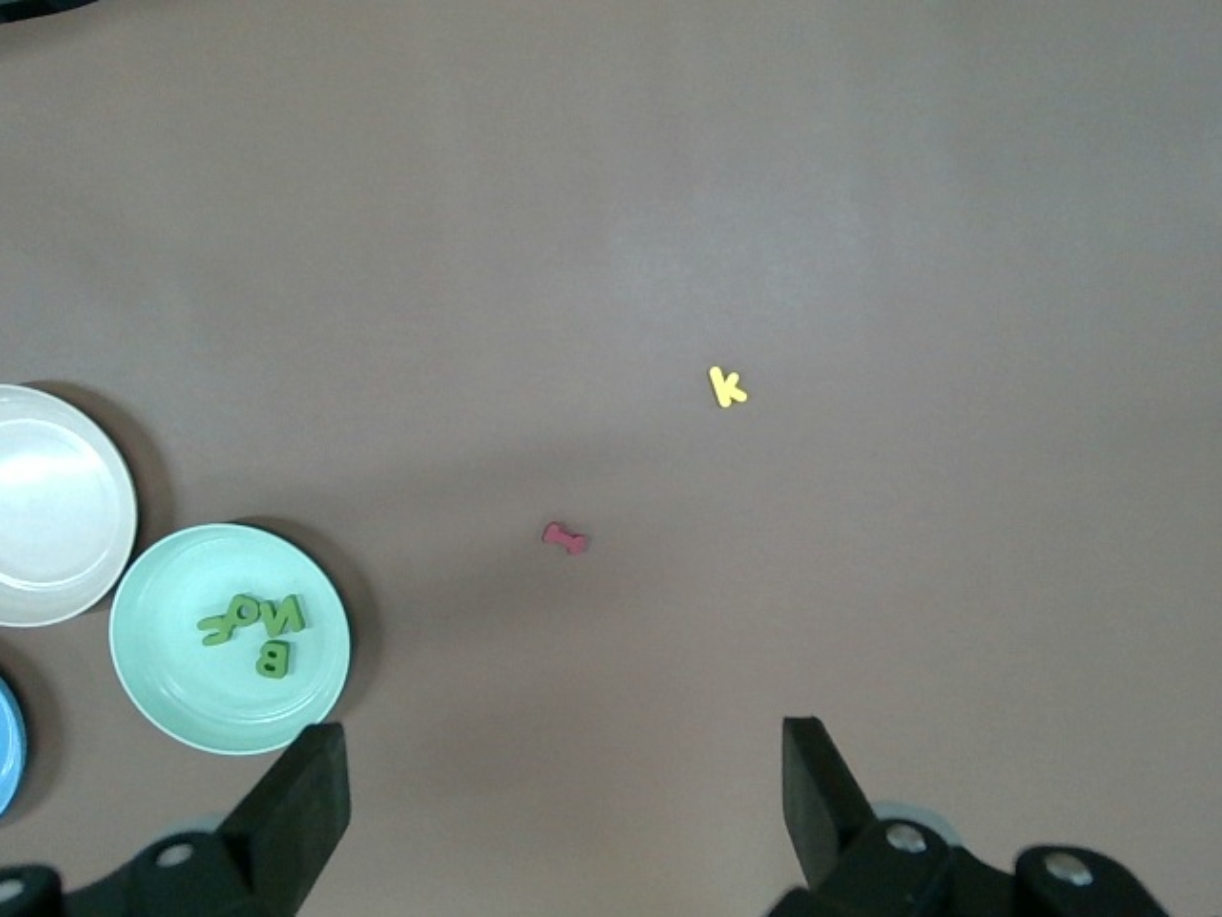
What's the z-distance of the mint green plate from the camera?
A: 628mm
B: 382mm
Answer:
A: 628mm
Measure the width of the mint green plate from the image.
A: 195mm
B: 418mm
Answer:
A: 195mm
